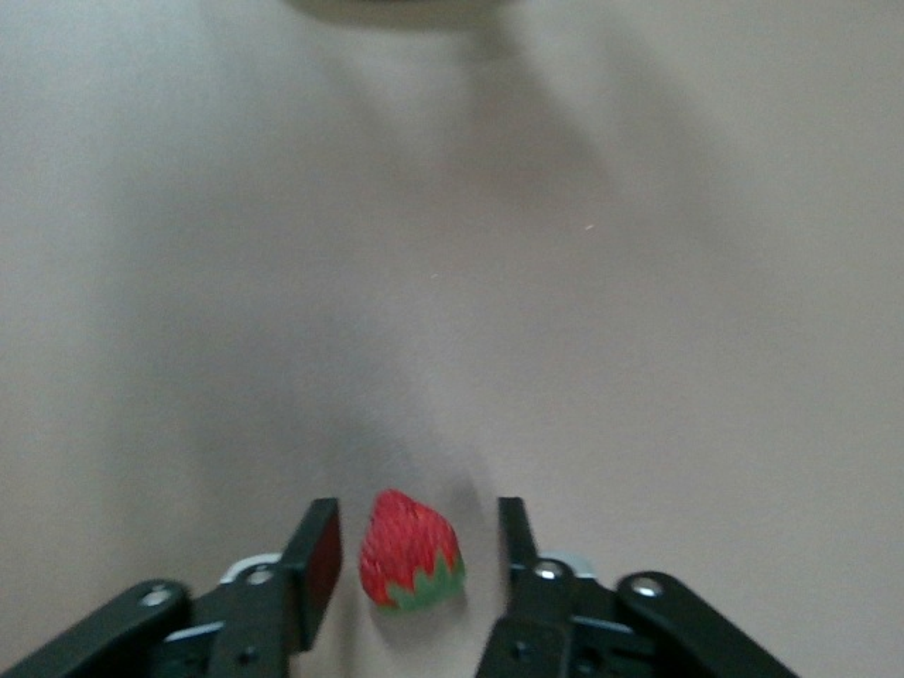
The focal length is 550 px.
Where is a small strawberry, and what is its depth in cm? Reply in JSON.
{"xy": [413, 565], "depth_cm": 16.2}
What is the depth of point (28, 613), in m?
0.168
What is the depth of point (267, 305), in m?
0.220
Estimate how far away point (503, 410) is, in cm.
20.5
